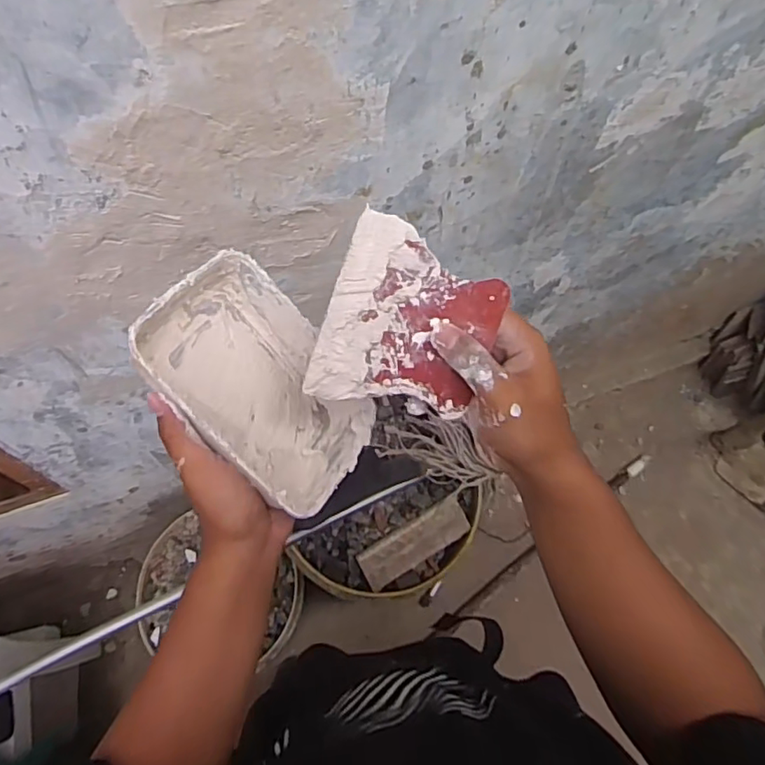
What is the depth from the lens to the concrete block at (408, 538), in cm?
78.4
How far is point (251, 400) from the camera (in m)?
0.370
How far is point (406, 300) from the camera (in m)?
0.354
